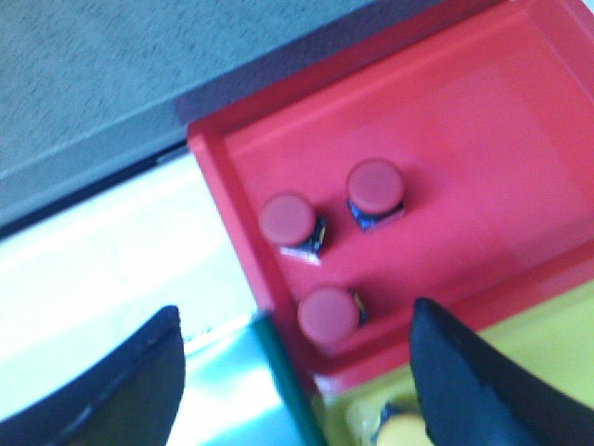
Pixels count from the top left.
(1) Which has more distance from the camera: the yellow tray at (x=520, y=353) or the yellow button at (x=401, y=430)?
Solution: yellow tray
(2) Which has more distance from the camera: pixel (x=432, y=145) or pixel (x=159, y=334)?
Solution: pixel (x=432, y=145)
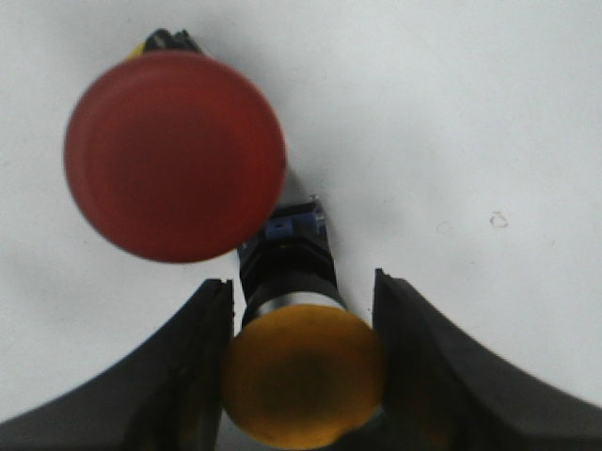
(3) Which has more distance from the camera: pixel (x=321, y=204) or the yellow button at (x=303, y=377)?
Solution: pixel (x=321, y=204)
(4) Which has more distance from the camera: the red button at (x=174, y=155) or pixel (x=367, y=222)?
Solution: pixel (x=367, y=222)
